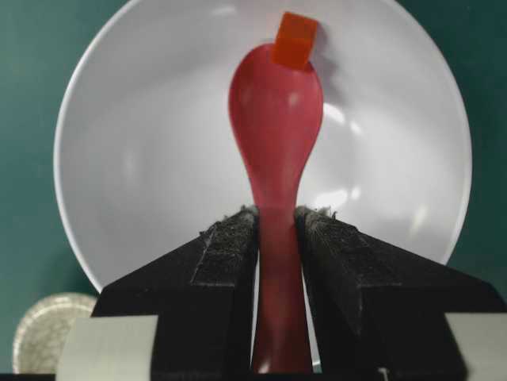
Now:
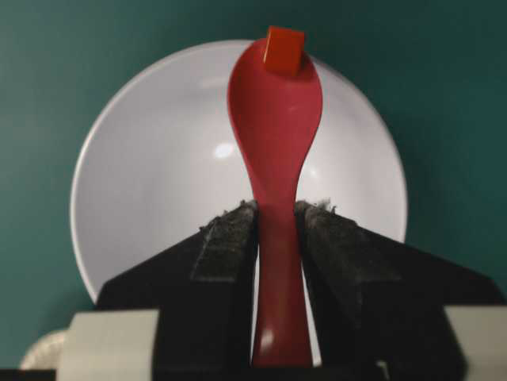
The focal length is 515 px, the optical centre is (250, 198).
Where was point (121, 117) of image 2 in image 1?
[110, 49]
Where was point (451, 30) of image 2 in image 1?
out of view
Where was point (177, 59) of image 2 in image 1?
out of view
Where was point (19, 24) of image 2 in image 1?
out of view
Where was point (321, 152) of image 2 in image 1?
[360, 88]
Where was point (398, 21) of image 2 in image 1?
out of view
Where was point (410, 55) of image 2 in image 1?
out of view
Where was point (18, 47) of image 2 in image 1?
out of view
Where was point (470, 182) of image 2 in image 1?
out of view
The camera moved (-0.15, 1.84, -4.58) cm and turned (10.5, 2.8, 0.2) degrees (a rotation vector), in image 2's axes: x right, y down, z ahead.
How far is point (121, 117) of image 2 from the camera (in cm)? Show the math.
In image 1: (110, 49)
Lens distortion: small
Without the rotation = (110, 49) rotated by (-10.5, -2.8, -0.2) degrees = (88, 146)
Parallax in x = 88 - 121 = -33 px
Pixels from centre = 88 - 250 = -162 px
Depth = (focal length * move right - pixels from centre * move ahead) / parallax = (515 * (-0.15) - (-162) * (-4.58)) / (-33) = (-77.25 - 741.96) / (-33) = -819.21 / (-33) = 24.8 cm
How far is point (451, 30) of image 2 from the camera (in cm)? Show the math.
In image 1: out of view, so can't triangulate
Depth ~ 30.0 cm
